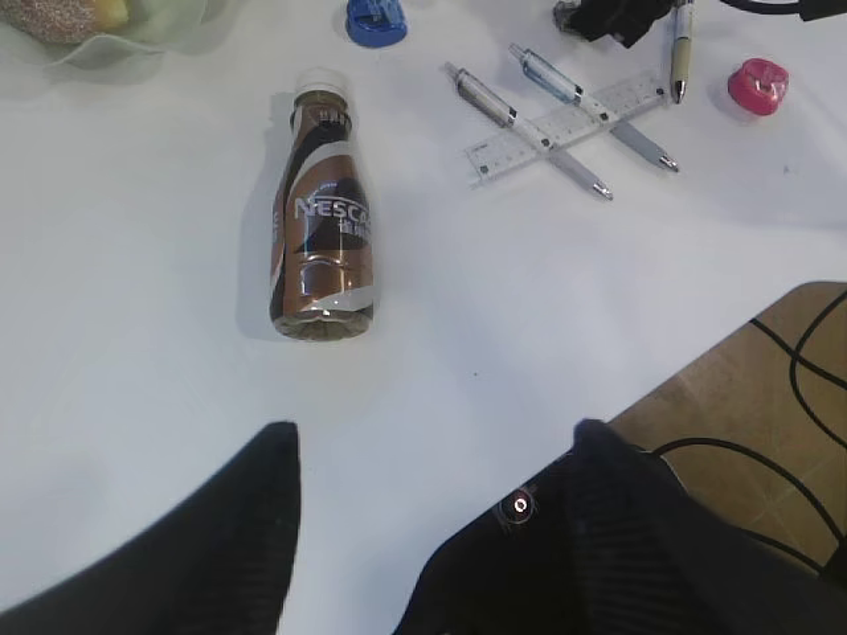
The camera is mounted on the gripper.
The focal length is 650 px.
**Question:** Is the bottle at (322,274) on the left or right of the gripper as seen in the photo?
**Answer:** left

**Question:** Is the ruler on the left or right of the gripper as seen in the photo?
**Answer:** right

**Question:** Robot, how far forward along the gripper's axis is the ruler from your fingertips? (Unit: centimeters) Just the number.
**Answer:** 34.2

**Question:** How far does the TCP still need to travel forward to reach the level of the bottle at (322,274)? (Unit: centimeters) Just the number.
**Answer:** 22.7

**Question:** Give the up/down error between the gripper's forward axis and the ruler, measured in the wrist camera view. (Unit: centimeters) Just the number. Count up as positive.
**Answer:** +0.2

